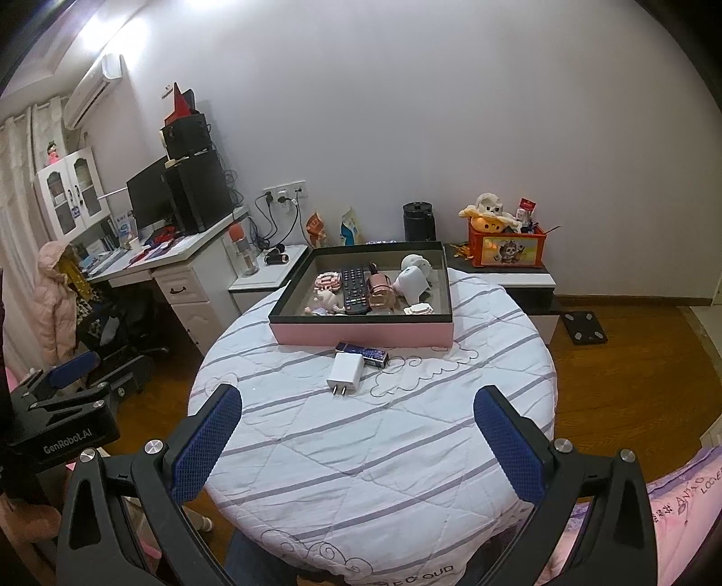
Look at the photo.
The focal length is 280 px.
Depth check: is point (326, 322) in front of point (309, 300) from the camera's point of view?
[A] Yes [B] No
A

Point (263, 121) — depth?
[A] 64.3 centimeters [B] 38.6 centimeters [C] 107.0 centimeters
C

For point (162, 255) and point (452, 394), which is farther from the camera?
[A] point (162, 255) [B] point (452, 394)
A

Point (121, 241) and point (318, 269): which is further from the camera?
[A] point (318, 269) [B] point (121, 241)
B

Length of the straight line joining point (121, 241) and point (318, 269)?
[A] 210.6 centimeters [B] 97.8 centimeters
A

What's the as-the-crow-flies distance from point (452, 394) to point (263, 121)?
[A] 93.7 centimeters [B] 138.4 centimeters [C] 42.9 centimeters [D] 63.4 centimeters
B

